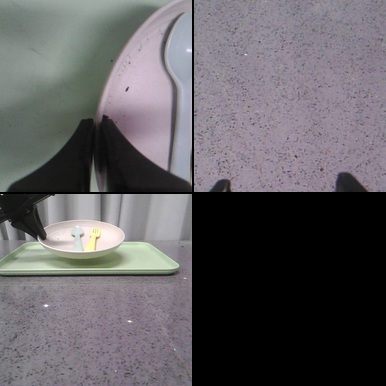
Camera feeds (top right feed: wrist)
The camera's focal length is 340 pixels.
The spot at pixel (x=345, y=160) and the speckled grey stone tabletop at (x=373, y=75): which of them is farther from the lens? The speckled grey stone tabletop at (x=373, y=75)
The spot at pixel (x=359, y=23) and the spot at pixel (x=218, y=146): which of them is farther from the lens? The spot at pixel (x=359, y=23)
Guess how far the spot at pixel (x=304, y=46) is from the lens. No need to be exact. Approx. 398 mm
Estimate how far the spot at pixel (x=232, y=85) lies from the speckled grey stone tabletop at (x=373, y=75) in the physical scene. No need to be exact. Approx. 153 mm
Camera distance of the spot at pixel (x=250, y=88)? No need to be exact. Approx. 367 mm
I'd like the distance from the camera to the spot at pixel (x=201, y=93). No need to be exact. Approx. 367 mm
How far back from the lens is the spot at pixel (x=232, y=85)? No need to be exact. Approx. 371 mm
